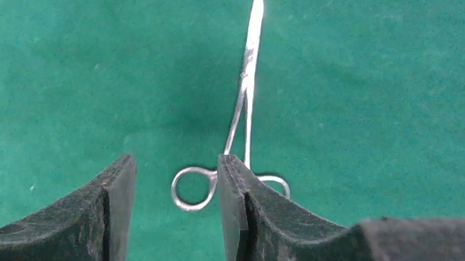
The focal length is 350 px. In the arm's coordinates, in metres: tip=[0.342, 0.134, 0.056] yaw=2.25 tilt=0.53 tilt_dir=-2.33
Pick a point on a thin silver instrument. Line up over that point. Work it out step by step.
Thin silver instrument: at (256, 17)
Spot straight below the gripper: (183, 128)
Gap right in the image ≈ 0.034 m
Gap up in the image ≈ 0.057 m
Image right, in the arm's axes = (cos(yaw), sin(yaw)) = (cos(2.25), sin(2.25)) = (-0.628, 0.778)
Image up, in the arm's axes = (-sin(yaw), cos(yaw)) = (-0.778, -0.628)
Move = gap right * image right + gap up * image up = 0.034 * (-0.628, 0.778) + 0.057 * (-0.778, -0.628) = (-0.066, -0.009) m
Goal = tip + move = (0.342, 0.134) + (-0.066, -0.009) = (0.276, 0.125) m
Length of the move = sqrt((-0.066)^2 + (-0.009)^2) = 0.067 m
Lined up before the move (within 0.02 m)? 0.067 >= 0.02, so no
